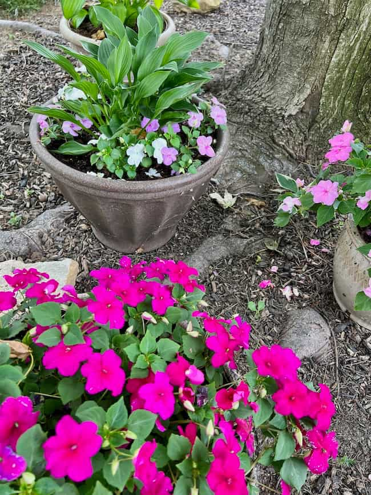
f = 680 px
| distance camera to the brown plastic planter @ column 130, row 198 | 4 feet |
